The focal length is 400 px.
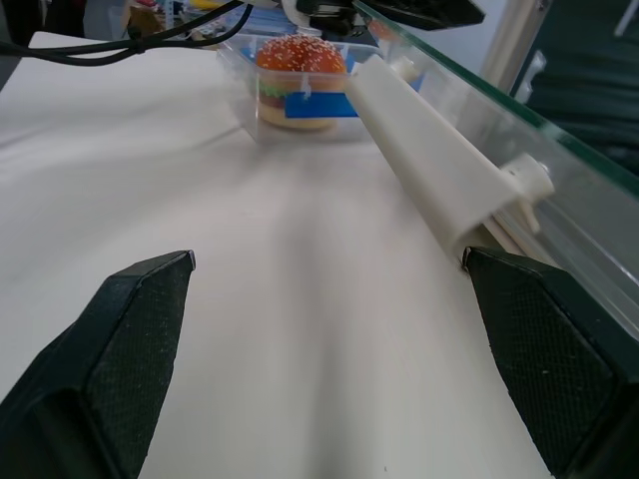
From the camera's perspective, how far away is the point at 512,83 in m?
0.270

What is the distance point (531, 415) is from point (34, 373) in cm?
8.3

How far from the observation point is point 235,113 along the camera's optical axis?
0.416m

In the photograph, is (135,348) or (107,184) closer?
(135,348)

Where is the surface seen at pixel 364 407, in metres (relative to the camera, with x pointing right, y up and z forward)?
(0.021, -0.071, 0.165)

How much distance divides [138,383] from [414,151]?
0.373ft

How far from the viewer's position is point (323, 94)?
333 millimetres

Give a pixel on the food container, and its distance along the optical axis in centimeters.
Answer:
[301, 84], 32.3 centimeters

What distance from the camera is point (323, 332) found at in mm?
195

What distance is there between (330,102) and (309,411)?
258 mm

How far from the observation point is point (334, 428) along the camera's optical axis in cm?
15.7

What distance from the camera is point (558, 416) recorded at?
65 millimetres

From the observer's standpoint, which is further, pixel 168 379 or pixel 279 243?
pixel 279 243

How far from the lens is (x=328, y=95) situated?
33.5 cm

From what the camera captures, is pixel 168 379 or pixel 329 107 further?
pixel 329 107

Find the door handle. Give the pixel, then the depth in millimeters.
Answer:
(429, 170), 130 millimeters

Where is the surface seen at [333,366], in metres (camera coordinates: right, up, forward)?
(0.009, -0.059, 0.180)

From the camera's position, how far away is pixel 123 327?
6.4cm

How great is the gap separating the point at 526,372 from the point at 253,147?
321 mm
